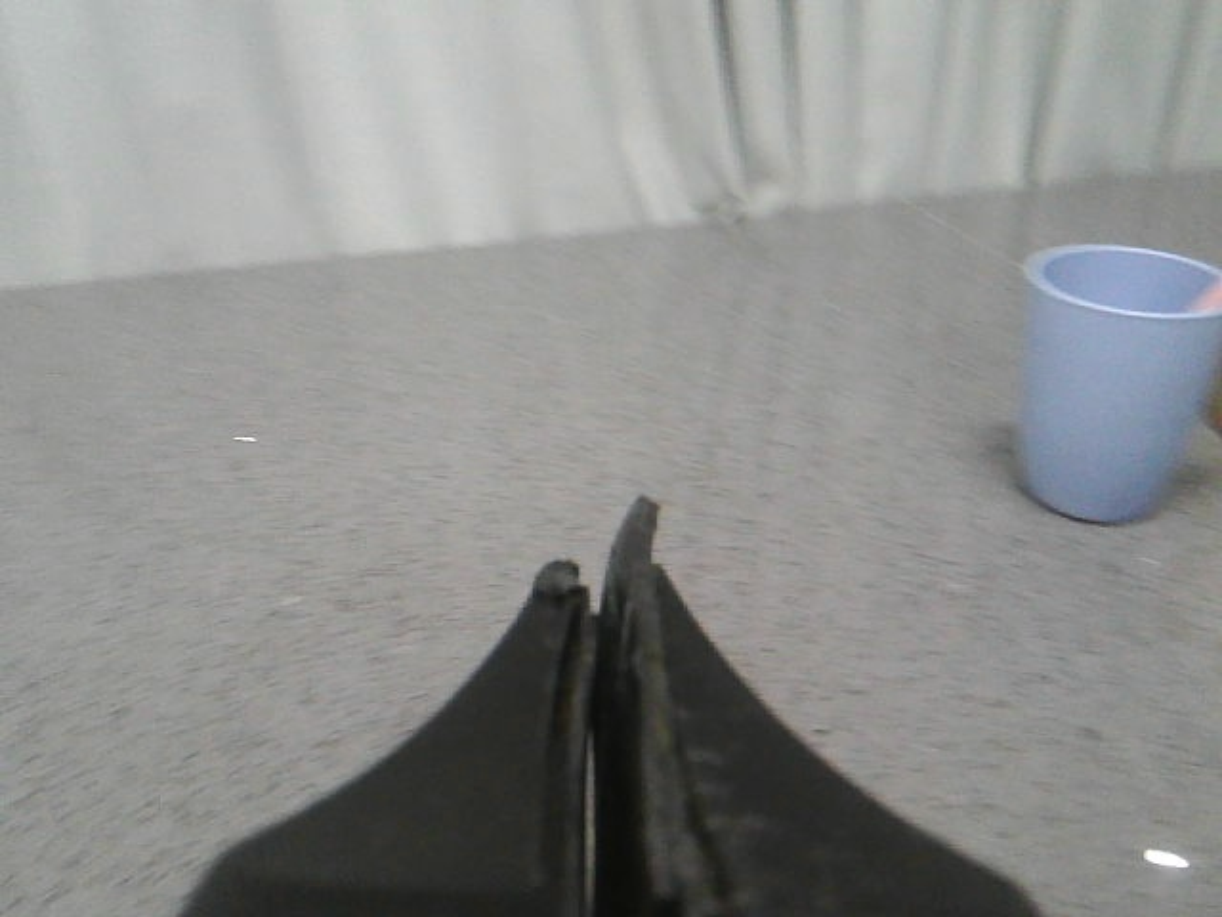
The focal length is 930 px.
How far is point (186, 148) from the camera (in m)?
0.68
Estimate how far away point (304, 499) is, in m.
0.46
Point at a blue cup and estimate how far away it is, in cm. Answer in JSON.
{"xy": [1121, 363], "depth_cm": 37.0}
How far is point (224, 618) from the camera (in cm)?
38.3
